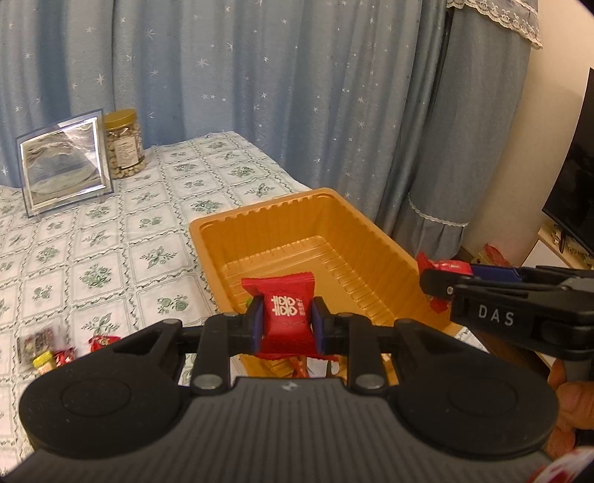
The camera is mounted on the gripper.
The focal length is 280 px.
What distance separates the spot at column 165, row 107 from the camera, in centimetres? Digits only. 68.3
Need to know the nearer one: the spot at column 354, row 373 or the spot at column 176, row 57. spot at column 354, row 373
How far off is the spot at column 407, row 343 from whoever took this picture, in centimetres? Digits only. 7.7
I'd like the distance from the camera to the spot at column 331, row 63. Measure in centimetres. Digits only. 76.2
